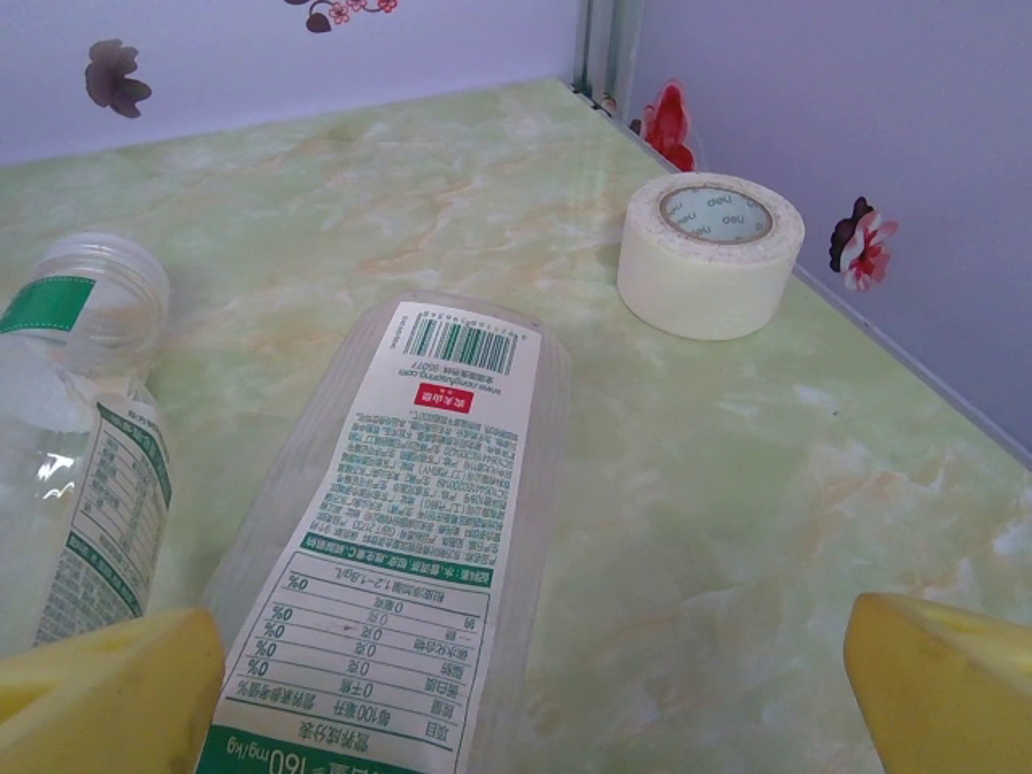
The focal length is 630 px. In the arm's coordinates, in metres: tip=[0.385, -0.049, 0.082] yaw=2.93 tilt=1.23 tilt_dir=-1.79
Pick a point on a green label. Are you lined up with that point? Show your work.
Green label: at (52, 302)
Where the gripper would land if lowered vertically: (530, 770)
Offset right in the picture ≈ -0.138 m
Offset up in the picture ≈ 0.107 m
Picture right, in the arm's axes = (cos(yaw), sin(yaw)) = (cos(2.93), sin(2.93)) = (-0.978, 0.210)
Picture up, in the arm's axes = (-sin(yaw), cos(yaw)) = (-0.210, -0.978)
Move = offset right × picture right + offset up × picture up = -0.138 × (-0.978, 0.210) + 0.107 × (-0.210, -0.978) = (0.112, -0.134) m
New position = tip + move = (0.385, -0.049) + (0.112, -0.134) = (0.497, -0.183) m
Distance to move = √(0.112² + (-0.134)²) = 0.175 m
Lined up (within 0.02 m)? 0.175 ≥ 0.02, so no
